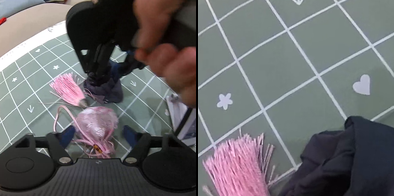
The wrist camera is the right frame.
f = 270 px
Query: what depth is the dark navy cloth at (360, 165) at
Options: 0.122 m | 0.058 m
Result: 0.122 m
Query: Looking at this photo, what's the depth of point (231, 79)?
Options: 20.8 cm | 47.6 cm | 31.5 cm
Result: 20.8 cm
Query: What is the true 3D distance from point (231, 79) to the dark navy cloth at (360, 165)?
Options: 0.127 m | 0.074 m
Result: 0.127 m
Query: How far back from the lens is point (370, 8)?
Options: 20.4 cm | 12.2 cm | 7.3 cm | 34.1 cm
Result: 20.4 cm
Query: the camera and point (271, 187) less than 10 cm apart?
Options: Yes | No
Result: No
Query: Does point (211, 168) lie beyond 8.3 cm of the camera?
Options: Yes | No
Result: Yes
